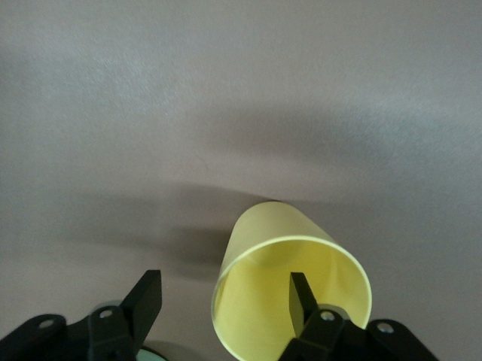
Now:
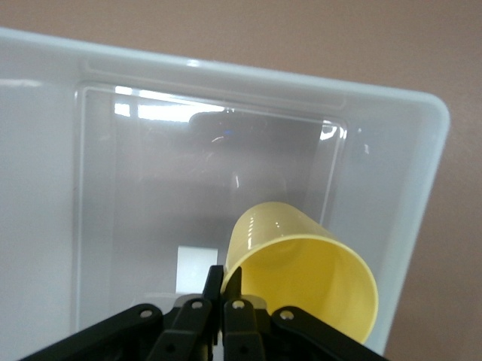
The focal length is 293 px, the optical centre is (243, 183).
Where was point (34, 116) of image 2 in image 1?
out of view
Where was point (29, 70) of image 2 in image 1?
out of view
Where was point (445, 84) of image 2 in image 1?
out of view
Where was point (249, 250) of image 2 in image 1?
moved
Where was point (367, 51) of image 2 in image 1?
out of view
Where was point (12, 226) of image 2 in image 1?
out of view
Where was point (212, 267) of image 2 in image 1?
on the gripper
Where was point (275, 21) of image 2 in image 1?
out of view
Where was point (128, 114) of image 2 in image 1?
out of view
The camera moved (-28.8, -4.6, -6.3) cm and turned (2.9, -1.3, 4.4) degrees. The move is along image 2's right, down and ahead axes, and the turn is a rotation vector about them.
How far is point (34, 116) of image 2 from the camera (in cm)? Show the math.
Match in image 1: out of view, so can't triangulate
Estimated depth: about 22.9 cm
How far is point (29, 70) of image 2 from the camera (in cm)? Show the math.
Match in image 1: out of view, so can't triangulate
Estimated depth: about 21.6 cm
